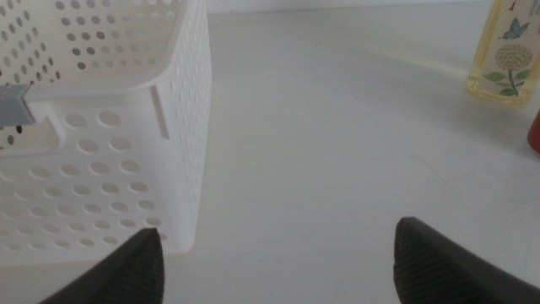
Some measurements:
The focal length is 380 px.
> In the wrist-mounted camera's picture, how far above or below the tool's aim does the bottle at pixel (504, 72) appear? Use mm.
up by 14 millimetres
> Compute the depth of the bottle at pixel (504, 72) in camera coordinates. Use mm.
353 millimetres
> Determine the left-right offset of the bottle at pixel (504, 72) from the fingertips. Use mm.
right by 213 millimetres
